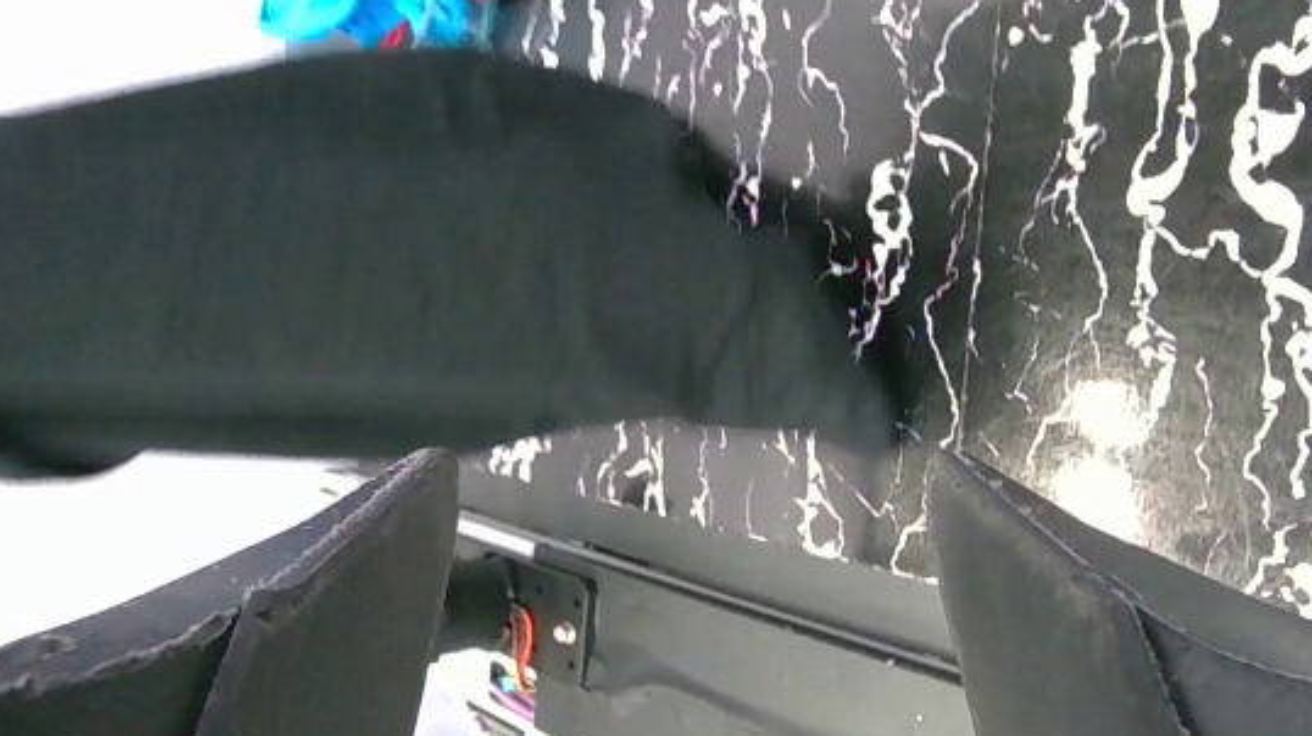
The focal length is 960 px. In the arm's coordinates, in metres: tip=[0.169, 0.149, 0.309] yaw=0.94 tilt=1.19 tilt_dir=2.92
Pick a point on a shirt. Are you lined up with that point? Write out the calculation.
Shirt: pixel (398, 281)
Where the gripper would land if it went straight down: (1250, 480)
Offset right in the image ≈ -0.234 m
Offset up in the image ≈ 0.079 m
Image right, in the arm's axes = (cos(yaw), sin(yaw)) = (cos(0.94), sin(0.94)) = (0.590, 0.808)
Image up, in the arm's axes = (-sin(yaw), cos(yaw)) = (-0.808, 0.590)
Move = offset right × image right + offset up × image up = -0.234 × (0.590, 0.808) + 0.079 × (-0.808, 0.590) = (-0.202, -0.142) m
Target = tip + move = (0.169, 0.149) + (-0.202, -0.142) = (-0.033, 0.007) m
Length of the move = √((-0.202)² + (-0.142)²) = 0.247 m
Lined up (within 0.02 m)? 0.247 ≥ 0.02, so no
